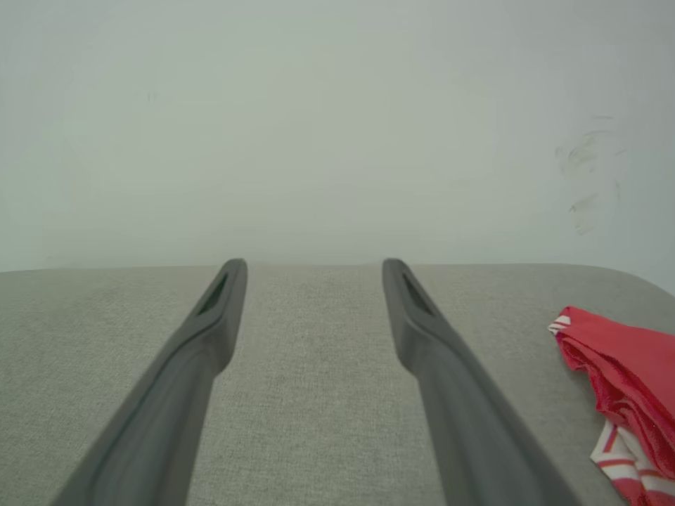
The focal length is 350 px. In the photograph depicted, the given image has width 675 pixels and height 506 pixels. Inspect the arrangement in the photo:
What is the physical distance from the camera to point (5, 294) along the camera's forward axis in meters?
0.453

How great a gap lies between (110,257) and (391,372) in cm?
75.1

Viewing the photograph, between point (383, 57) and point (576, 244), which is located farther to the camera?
point (576, 244)

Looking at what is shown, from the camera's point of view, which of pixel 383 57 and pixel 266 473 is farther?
pixel 383 57

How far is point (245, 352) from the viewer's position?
31.4 centimetres

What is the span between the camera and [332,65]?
56.2cm

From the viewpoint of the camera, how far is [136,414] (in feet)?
0.194

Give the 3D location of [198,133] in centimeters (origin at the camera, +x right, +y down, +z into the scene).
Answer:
(-26.3, -22.7, 62.4)

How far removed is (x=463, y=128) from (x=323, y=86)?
24.8cm

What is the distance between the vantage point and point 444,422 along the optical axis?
2.68 inches

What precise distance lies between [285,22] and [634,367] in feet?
2.009

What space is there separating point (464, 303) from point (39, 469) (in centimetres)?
39.3

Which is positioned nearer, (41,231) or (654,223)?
(654,223)

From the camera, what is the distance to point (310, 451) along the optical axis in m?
0.228

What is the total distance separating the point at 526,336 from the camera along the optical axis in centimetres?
33.0

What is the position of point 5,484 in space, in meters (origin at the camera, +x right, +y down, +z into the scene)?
(-0.224, 0.158, 0.203)

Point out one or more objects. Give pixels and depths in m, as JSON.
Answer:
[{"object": "garment", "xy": [671, 393], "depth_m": 0.206}]

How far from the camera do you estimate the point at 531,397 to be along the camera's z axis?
267 mm
